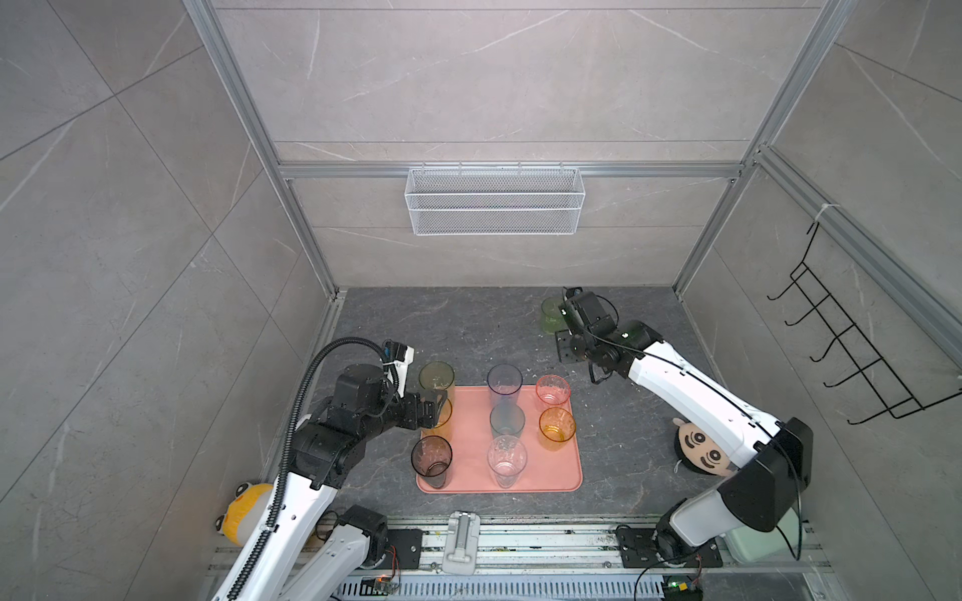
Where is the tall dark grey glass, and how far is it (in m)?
(431, 461), 0.833 m
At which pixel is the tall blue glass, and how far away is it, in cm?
(505, 380), 88.0 cm
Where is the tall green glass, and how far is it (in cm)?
(440, 374), 88.3 cm
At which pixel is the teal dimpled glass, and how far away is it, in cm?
(507, 419), 88.4 cm
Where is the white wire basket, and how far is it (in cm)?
(475, 208), 95.7 cm
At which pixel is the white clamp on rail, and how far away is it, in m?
(460, 557), 0.719 m
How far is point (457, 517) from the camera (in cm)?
77.5
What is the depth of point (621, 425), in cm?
92.8
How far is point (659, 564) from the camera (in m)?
0.729
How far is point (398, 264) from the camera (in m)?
1.200
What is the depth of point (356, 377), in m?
0.507
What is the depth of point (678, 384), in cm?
49.5
